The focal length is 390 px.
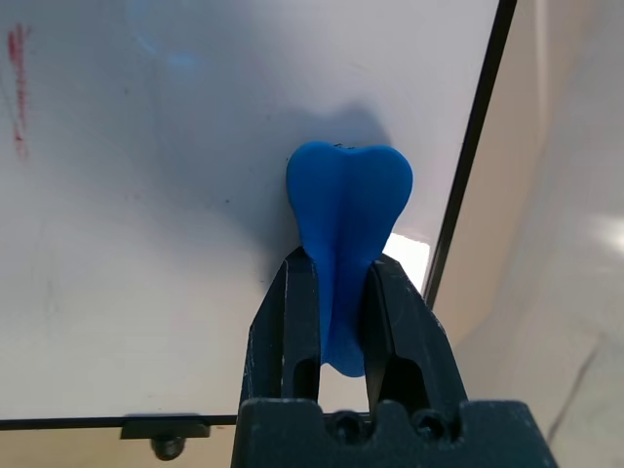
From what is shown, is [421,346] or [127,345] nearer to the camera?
[421,346]

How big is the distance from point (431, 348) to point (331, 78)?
7.4 centimetres

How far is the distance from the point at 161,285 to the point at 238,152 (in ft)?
0.168

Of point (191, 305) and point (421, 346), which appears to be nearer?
point (421, 346)

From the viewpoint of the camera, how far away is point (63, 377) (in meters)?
0.140

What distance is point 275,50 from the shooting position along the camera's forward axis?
10.1cm

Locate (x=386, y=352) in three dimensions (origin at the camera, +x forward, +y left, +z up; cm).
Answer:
(8.5, -1.8, -2.6)

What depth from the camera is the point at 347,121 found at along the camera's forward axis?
11.2cm

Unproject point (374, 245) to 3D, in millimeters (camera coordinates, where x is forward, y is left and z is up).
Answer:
(109, -19, -3)

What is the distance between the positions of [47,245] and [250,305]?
6.7 centimetres

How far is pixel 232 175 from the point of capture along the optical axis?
0.377 ft

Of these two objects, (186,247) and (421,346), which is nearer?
(421,346)

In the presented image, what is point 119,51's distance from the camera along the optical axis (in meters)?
0.096

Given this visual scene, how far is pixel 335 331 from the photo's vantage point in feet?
0.383

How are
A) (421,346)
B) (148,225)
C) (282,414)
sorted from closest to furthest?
(282,414) → (421,346) → (148,225)

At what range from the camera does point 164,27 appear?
0.095 meters

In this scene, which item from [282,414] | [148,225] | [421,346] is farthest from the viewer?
[148,225]

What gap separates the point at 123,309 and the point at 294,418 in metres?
0.090

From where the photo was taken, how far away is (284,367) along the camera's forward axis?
0.076 m

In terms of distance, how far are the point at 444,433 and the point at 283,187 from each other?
0.264 feet

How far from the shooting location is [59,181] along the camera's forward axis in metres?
0.108

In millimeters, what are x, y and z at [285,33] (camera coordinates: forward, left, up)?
(100, 6, 52)

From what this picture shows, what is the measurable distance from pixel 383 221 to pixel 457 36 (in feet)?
0.182
